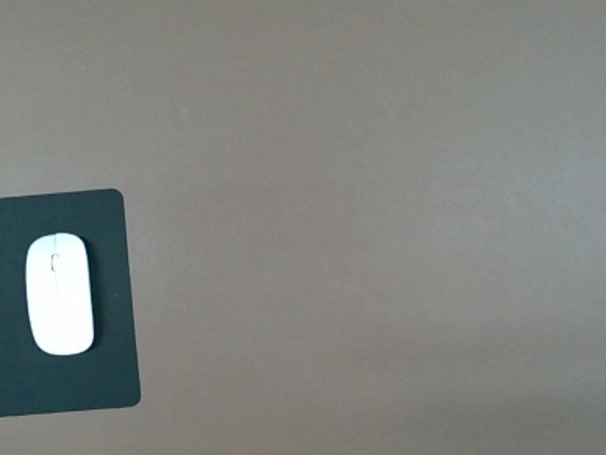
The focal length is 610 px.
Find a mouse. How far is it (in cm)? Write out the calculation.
Pixel: (58, 282)
Edge pixels: (53, 233), (64, 355)
Size in pixels = sqrt((64 - 53)**2 + (355 - 233)**2) = 122 px
Actual size ~ 11.4 cm
Distance from the camera = focal length * actual size / size in pixels = 610 * 11.4 / 122 = 57.0 cm
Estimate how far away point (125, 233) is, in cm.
57.4
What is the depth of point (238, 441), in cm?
58.5
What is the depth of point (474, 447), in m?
0.587
